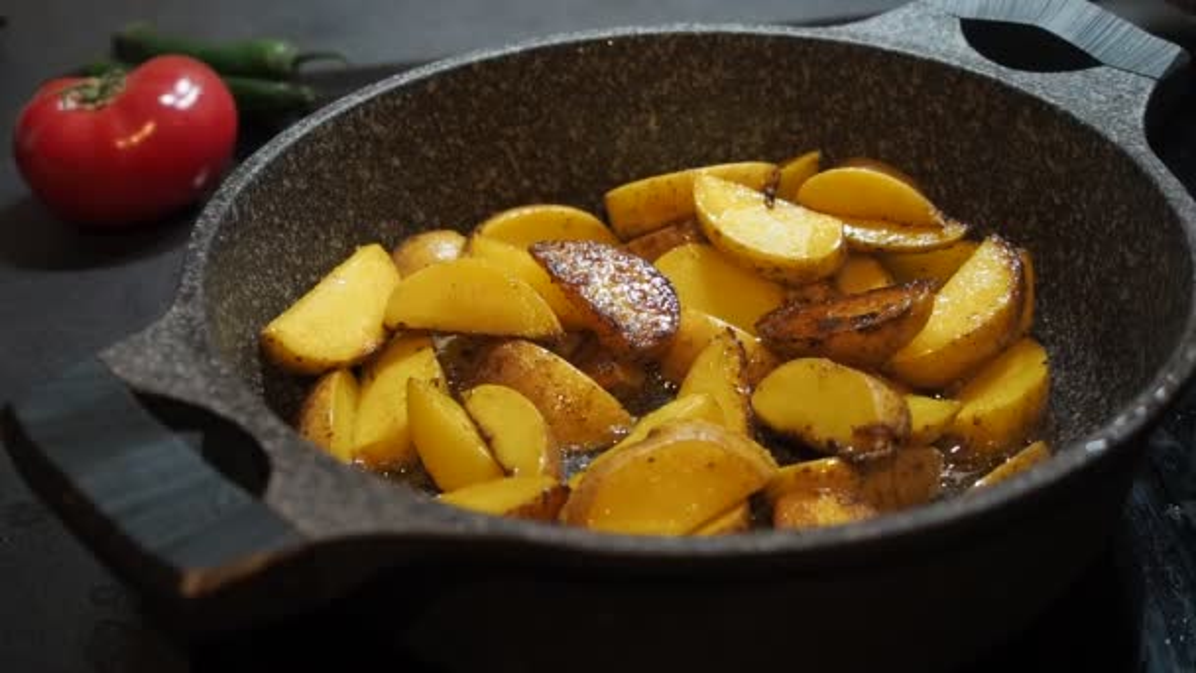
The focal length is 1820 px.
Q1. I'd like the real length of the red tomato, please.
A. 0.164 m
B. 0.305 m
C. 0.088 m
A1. C

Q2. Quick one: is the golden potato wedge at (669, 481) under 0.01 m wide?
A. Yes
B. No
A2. B

